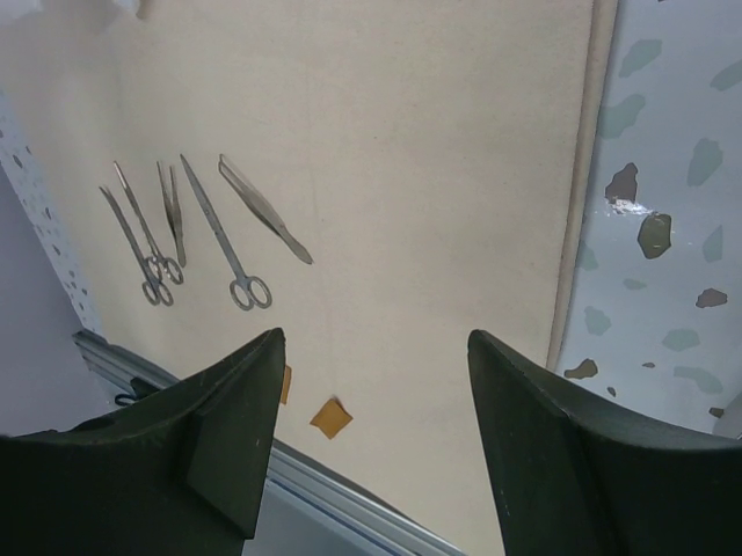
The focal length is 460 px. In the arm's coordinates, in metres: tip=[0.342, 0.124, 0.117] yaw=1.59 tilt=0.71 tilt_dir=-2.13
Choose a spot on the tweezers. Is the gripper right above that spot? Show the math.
Tweezers: at (235, 178)
Where the gripper would land: (500, 238)
Error right in the image ~ -0.198 m
Error up in the image ~ -0.004 m
Image right, in the arm's axes = (cos(yaw), sin(yaw)) = (cos(1.59), sin(1.59)) = (-0.019, 1.000)
Image up, in the arm's axes = (-sin(yaw), cos(yaw)) = (-1.000, -0.019)
Move = error right * image right + error up * image up = -0.198 * (-0.019, 1.000) + (-0.004) * (-1.000, -0.019) = (0.008, -0.198) m
Target = tip + move = (0.342, 0.124) + (0.008, -0.198) = (0.350, -0.074) m
Distance to move = sqrt(0.008**2 + (-0.198)**2) = 0.198 m
Lined up (within 0.02 m)? 0.198 >= 0.02, so no
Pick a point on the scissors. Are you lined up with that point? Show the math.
Scissors: at (244, 284)
Where the gripper would land: (500, 238)
Error right in the image ~ -0.214 m
Error up in the image ~ -0.098 m
Image right, in the arm's axes = (cos(yaw), sin(yaw)) = (cos(1.59), sin(1.59)) = (-0.019, 1.000)
Image up, in the arm's axes = (-sin(yaw), cos(yaw)) = (-1.000, -0.019)
Move = error right * image right + error up * image up = -0.214 * (-0.019, 1.000) + (-0.098) * (-1.000, -0.019) = (0.102, -0.212) m
Target = tip + move = (0.342, 0.124) + (0.102, -0.212) = (0.444, -0.088) m
Distance to move = sqrt(0.102**2 + (-0.212)**2) = 0.235 m
Lined up (within 0.02 m)? 0.235 >= 0.02, so no
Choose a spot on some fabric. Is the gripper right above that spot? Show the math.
Fabric: at (406, 132)
Where the gripper would land: (500, 238)
Error right in the image ~ -0.054 m
Error up in the image ~ 0.044 m
Image right, in the arm's axes = (cos(yaw), sin(yaw)) = (cos(1.59), sin(1.59)) = (-0.019, 1.000)
Image up, in the arm's axes = (-sin(yaw), cos(yaw)) = (-1.000, -0.019)
Move = error right * image right + error up * image up = -0.054 * (-0.019, 1.000) + 0.044 * (-1.000, -0.019) = (-0.043, -0.055) m
Target = tip + move = (0.342, 0.124) + (-0.043, -0.055) = (0.299, 0.069) m
Distance to move = sqrt((-0.043)**2 + (-0.055)**2) = 0.070 m
Lined up (within 0.02 m)? 0.070 >= 0.02, so no
